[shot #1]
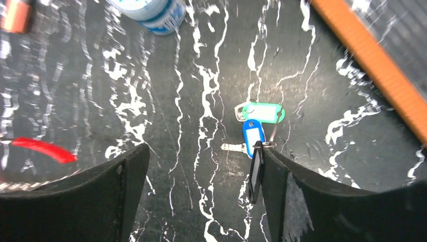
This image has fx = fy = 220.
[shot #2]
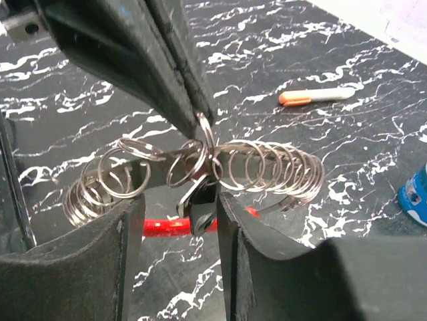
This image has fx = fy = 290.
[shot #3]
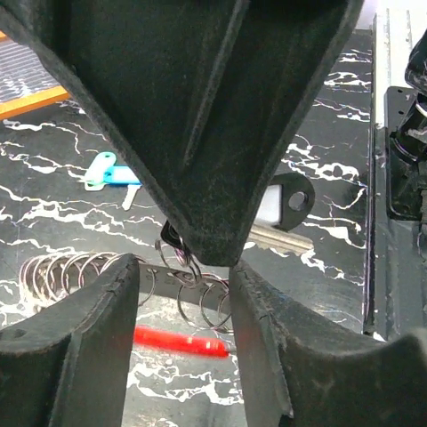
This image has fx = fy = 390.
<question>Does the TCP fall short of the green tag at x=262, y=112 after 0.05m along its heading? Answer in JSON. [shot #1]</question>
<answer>{"answer": true}</answer>
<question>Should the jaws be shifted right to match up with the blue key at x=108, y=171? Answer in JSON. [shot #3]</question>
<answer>{"answer": false}</answer>
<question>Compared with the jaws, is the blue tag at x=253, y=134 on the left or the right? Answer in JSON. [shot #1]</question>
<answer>{"answer": "right"}</answer>
